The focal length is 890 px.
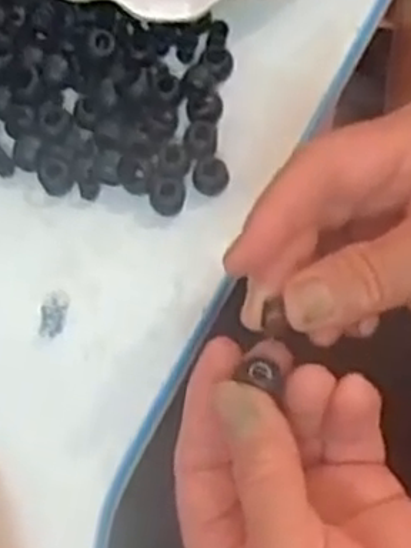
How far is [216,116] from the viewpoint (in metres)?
0.394

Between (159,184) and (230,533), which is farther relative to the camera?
(159,184)

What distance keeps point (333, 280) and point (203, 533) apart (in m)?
0.095

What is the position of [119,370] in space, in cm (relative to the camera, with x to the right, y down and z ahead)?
(-3.5, 3.9, 35.6)

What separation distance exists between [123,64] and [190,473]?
18.9 centimetres

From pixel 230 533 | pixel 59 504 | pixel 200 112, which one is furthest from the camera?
pixel 200 112

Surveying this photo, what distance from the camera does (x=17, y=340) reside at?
1.182 ft

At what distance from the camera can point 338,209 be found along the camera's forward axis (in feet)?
1.022

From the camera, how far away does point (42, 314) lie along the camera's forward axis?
14.24 inches

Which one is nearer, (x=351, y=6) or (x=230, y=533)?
(x=230, y=533)

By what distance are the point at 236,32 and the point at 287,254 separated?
0.513 ft

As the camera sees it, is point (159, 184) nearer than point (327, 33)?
Yes

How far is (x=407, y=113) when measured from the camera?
0.304 m

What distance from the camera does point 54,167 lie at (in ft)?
1.261

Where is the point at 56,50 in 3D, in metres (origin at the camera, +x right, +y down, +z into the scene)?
(-0.065, -0.096, 0.401)

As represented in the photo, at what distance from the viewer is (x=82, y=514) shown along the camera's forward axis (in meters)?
0.328

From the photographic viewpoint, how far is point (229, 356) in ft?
0.983

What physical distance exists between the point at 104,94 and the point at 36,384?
0.126 metres

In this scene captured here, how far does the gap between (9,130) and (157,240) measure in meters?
0.081

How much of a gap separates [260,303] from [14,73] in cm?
16.7

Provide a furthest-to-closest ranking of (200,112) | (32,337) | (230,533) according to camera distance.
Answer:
1. (200,112)
2. (32,337)
3. (230,533)

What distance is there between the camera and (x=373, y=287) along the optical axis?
0.289 m

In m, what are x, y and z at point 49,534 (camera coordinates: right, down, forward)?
(-0.058, 0.097, 0.322)
